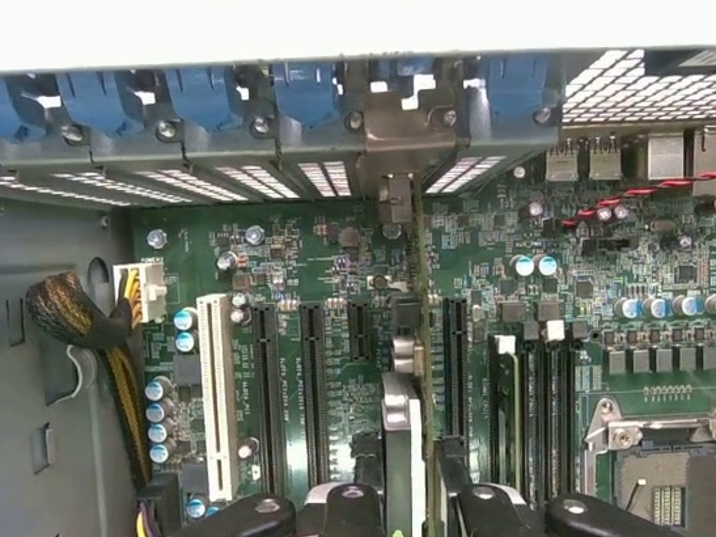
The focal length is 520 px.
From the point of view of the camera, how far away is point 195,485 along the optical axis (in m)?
0.223

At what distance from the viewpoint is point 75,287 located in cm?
16.1

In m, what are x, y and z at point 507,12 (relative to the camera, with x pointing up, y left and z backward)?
(0.035, -0.021, -0.071)

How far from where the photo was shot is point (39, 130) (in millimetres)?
109

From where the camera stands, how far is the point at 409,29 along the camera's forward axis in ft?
0.233

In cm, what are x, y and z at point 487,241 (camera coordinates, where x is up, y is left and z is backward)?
(1.2, -5.6, -22.1)

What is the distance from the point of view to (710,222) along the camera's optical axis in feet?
0.719

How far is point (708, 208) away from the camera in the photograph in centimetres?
21.4

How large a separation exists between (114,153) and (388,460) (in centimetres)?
10.7

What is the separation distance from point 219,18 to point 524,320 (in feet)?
0.608

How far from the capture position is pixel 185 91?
9.9cm

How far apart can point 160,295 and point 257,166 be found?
10.9 cm

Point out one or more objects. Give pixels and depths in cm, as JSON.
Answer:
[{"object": "gpu", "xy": [403, 415], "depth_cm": 15.2}, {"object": "CPU socket", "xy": [674, 476], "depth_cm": 22.1}, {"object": "green motherboard", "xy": [288, 250], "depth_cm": 22.3}]

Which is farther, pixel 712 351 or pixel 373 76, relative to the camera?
pixel 712 351

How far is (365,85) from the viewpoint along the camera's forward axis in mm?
111

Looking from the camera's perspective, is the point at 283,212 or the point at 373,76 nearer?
the point at 373,76

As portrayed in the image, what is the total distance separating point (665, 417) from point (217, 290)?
0.676 feet

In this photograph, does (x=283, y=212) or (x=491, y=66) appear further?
(x=283, y=212)
